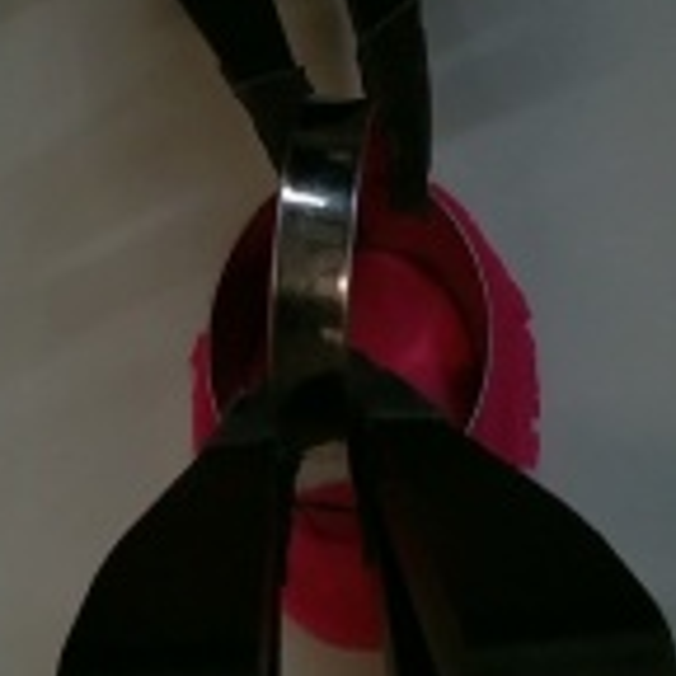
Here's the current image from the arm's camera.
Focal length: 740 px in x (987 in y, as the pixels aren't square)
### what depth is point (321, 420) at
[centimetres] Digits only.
13.0

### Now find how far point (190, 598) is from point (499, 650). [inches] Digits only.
1.3

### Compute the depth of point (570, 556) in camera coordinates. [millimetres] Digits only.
87

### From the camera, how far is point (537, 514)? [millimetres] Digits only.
97

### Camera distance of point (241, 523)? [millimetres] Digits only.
97

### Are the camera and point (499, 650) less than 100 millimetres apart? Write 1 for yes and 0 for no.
1

